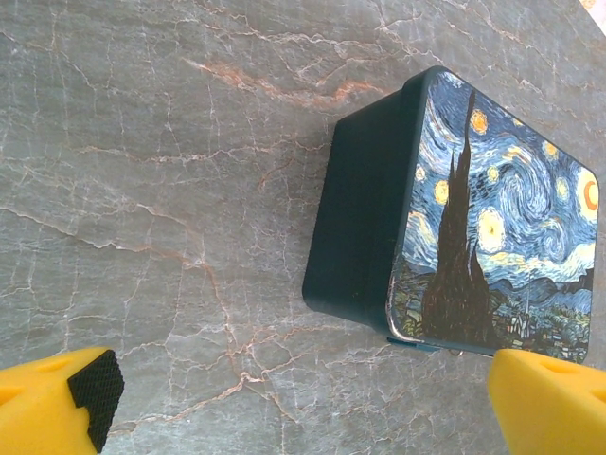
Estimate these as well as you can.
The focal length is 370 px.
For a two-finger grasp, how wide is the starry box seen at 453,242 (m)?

0.128

